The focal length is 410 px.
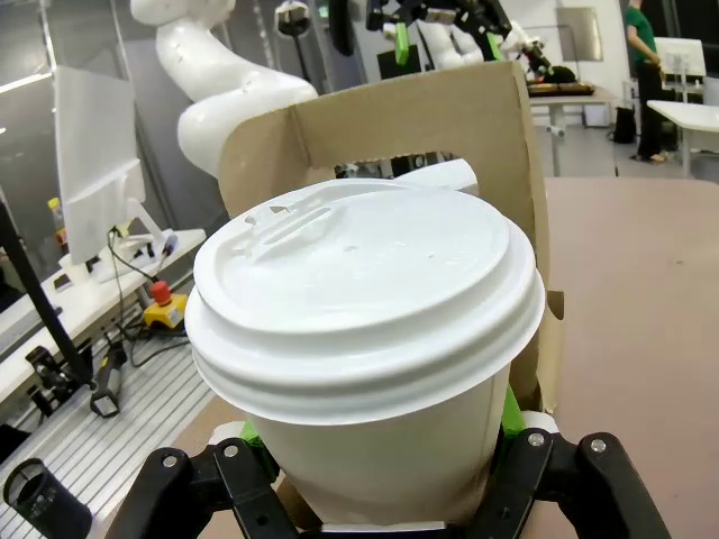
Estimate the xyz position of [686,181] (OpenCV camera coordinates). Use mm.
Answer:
(578, -170, 542)

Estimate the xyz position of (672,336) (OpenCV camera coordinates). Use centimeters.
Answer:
(26.5, 5.0, 27.3)

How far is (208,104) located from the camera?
541 mm

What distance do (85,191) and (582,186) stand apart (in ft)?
2.97

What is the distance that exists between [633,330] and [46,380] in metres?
0.87

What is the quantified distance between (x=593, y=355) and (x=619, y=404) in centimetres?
5.6

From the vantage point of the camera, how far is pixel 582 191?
0.59m

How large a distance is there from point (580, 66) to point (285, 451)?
252.22 inches

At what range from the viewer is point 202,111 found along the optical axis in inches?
21.13

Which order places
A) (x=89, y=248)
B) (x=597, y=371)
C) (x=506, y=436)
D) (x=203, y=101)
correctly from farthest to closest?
(x=89, y=248), (x=203, y=101), (x=597, y=371), (x=506, y=436)

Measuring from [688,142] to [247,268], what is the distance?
5.150 feet

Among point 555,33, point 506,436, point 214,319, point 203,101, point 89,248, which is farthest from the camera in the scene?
point 555,33

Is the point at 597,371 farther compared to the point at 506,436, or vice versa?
the point at 597,371

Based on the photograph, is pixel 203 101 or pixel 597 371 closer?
pixel 597 371

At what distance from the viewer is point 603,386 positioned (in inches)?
10.12

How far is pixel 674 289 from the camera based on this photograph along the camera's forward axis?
32.4 centimetres

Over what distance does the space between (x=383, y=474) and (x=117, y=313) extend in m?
0.90

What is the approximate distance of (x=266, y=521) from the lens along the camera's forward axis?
3.06 inches

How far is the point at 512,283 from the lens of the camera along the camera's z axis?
77 millimetres

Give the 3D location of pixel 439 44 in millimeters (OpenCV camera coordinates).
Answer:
(373, -1089, 1676)

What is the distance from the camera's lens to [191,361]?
67.3 cm

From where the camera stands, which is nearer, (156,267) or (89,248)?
(89,248)

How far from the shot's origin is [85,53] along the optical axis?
224.2 cm
